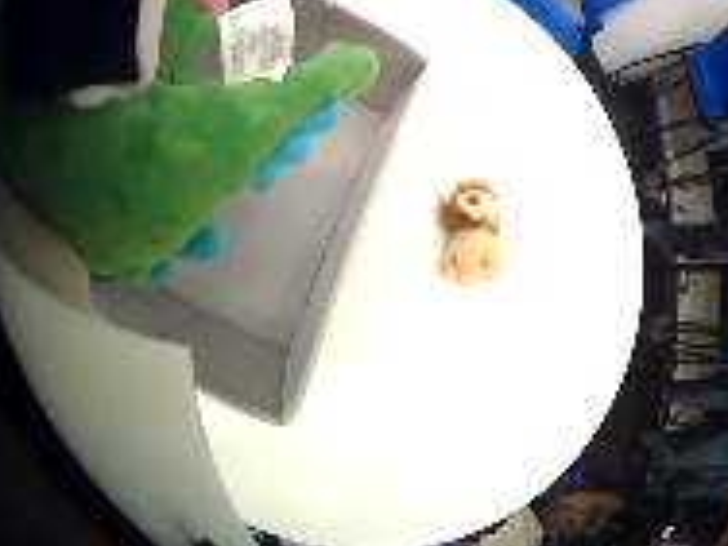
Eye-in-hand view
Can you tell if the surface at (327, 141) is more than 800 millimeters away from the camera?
Nope.

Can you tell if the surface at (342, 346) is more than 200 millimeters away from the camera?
Yep.

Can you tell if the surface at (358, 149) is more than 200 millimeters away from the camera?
Yep.

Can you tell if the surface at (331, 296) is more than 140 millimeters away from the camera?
Yep.

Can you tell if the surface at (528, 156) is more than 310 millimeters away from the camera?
Yep.

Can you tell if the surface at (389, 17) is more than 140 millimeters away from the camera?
Yep.

